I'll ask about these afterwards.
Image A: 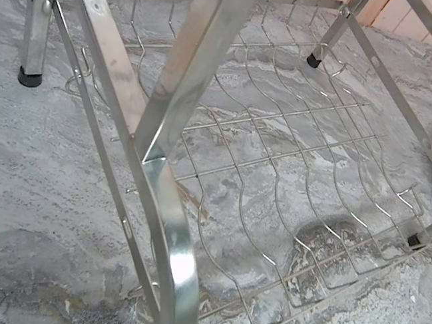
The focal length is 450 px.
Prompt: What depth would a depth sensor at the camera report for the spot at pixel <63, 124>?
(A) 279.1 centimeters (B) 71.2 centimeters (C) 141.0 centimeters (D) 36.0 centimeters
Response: (D)

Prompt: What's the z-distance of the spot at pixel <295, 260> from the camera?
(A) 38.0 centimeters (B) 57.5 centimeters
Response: (A)

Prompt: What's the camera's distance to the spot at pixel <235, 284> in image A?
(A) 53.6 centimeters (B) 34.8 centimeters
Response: (B)

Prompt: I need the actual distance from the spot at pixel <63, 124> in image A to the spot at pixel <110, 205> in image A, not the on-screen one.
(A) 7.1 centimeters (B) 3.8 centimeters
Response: (A)

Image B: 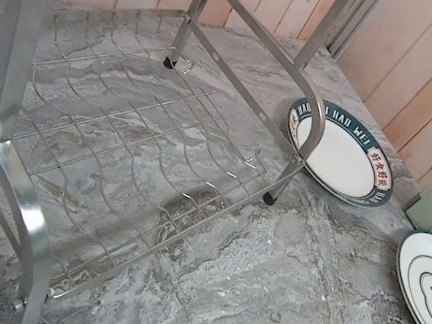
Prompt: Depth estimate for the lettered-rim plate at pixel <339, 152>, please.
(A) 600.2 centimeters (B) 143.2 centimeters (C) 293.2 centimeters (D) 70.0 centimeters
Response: (D)

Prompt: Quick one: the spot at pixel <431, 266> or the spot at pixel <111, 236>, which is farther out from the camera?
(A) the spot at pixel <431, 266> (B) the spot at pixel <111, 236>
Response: (A)

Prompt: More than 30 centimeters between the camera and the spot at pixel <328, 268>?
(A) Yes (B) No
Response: (A)

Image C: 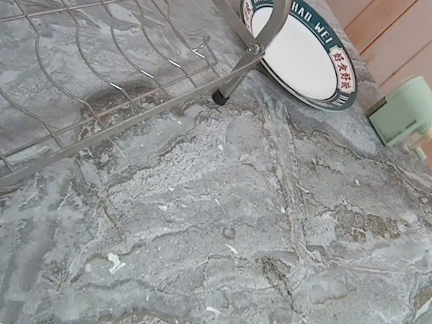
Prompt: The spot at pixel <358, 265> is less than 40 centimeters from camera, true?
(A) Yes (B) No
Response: (B)

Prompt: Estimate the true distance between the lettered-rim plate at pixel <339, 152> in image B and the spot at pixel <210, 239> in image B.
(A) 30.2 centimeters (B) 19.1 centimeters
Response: (A)

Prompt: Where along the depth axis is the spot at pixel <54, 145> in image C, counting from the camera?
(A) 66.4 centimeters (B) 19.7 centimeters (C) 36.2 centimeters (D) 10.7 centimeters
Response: (C)

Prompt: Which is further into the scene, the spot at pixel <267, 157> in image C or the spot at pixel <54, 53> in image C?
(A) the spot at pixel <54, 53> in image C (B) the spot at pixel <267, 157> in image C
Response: (B)

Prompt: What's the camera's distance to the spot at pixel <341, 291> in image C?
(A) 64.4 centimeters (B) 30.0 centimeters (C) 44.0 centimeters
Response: (C)

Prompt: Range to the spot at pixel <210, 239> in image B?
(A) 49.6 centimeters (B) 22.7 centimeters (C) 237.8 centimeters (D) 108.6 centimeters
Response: (A)

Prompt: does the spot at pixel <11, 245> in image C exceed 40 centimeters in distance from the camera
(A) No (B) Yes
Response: (A)

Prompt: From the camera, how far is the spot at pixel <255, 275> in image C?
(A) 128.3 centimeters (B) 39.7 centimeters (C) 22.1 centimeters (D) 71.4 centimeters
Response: (B)

